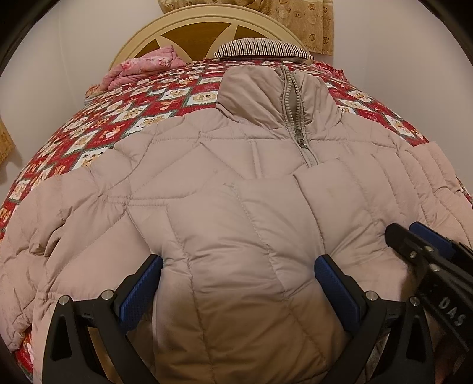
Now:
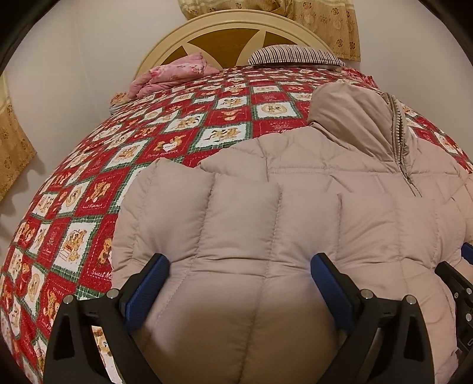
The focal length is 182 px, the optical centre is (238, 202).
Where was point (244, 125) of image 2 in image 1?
[170, 112]
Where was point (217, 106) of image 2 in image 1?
[161, 98]
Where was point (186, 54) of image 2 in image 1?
[159, 47]
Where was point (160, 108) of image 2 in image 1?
[120, 101]
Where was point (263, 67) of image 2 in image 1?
[228, 60]
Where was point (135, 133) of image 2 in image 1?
[93, 124]
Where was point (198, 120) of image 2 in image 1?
[140, 110]
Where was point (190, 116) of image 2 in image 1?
[136, 108]
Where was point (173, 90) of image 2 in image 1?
[138, 83]
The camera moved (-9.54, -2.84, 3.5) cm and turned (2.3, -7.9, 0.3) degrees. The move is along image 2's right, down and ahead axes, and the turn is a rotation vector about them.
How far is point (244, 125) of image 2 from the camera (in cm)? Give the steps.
Match in image 1: (170, 112)
Lens distortion: too large to triangulate
Depth ≈ 27.8 cm
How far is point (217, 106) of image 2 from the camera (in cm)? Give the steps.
Match in image 1: (161, 98)
Lens distortion: too large to triangulate
Depth ≈ 37.6 cm
